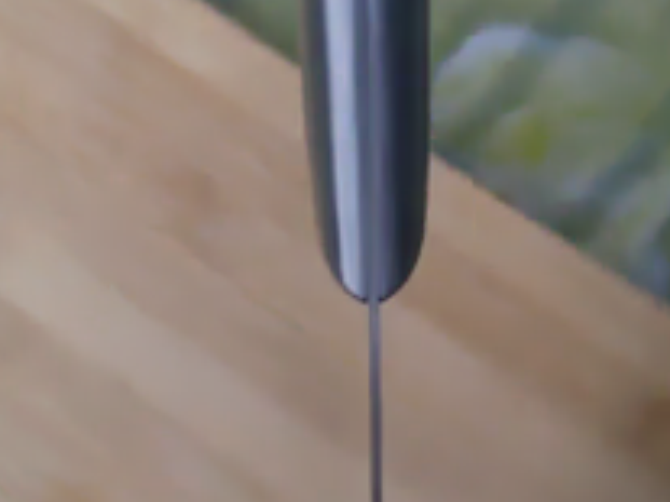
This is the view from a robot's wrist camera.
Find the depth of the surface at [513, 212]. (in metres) roughly 0.375 m
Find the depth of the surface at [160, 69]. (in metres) roughly 0.395 m
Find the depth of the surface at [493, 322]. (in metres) roughly 0.373 m
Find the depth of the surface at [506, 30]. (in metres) roughly 0.394 m
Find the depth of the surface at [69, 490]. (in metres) roughly 0.392 m
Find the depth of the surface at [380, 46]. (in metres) roughly 0.166 m
